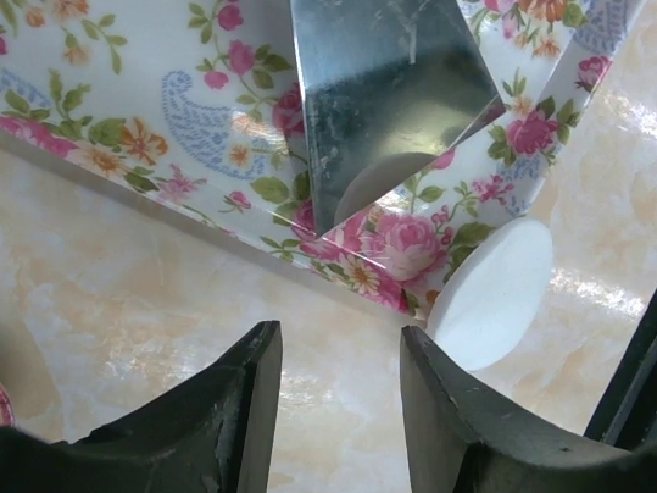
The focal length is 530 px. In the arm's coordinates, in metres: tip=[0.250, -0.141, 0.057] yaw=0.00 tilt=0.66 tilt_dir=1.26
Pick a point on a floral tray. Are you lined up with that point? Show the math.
Floral tray: at (132, 73)
Where the gripper would land if it went straight down: (307, 294)
Offset right in the picture ≈ -0.053 m
Offset up in the picture ≈ 0.074 m
Picture right, in the arm's axes = (cos(yaw), sin(yaw)) = (cos(0.00), sin(0.00)) = (1.000, 0.000)
Picture up, in the arm's axes = (-sin(yaw), cos(yaw)) = (0.000, 1.000)
Move = offset right × picture right + offset up × picture up = -0.053 × (1.000, 0.000) + 0.074 × (0.000, 1.000) = (-0.053, 0.074) m
Goal = tip + move = (0.250, -0.141) + (-0.053, 0.074) = (0.197, -0.067) m
Length of the move = √((-0.053)² + 0.074²) = 0.091 m
Lined up (within 0.02 m)? 0.091 ≥ 0.02, so no
